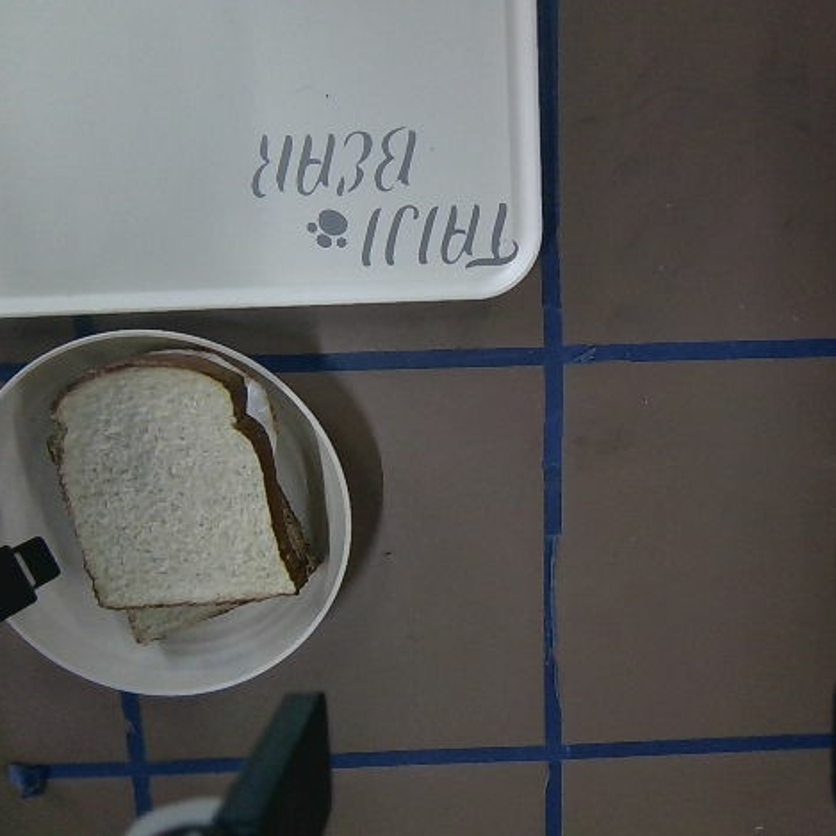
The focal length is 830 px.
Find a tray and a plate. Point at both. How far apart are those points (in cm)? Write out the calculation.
Tray: at (159, 145), depth ~ 41.5 cm
Plate: at (13, 505), depth ~ 44.4 cm
Gap across the image ~ 20.5 cm
Depth gap = 44.4 - 41.5 = 2.9 cm
Distance = sqrt(gap across the image**2 + depth gap**2) = sqrt(20.5**2 + 2.9**2) = 20.7 cm
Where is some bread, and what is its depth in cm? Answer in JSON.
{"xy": [191, 533], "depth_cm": 43.2}
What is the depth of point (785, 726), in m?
0.50
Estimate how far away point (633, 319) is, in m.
0.44
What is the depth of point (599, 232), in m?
0.43
